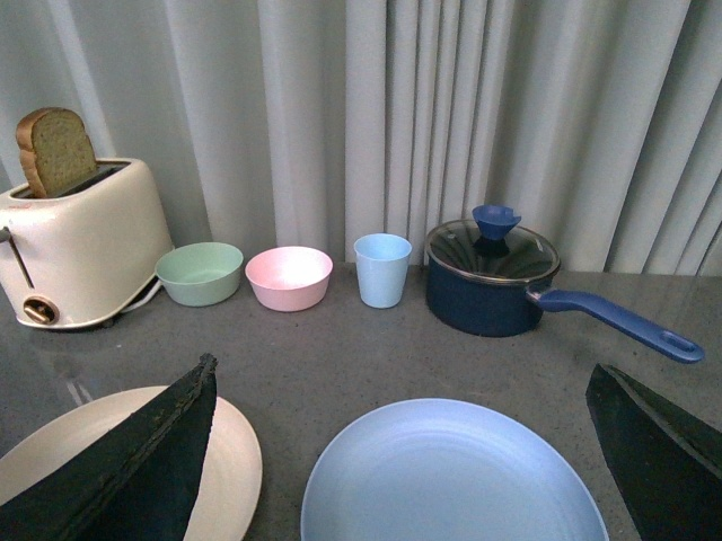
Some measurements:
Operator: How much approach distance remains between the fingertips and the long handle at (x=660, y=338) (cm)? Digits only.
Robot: 25.3
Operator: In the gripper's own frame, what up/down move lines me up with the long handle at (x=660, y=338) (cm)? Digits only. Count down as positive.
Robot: 18.7
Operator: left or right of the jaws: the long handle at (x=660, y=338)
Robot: right
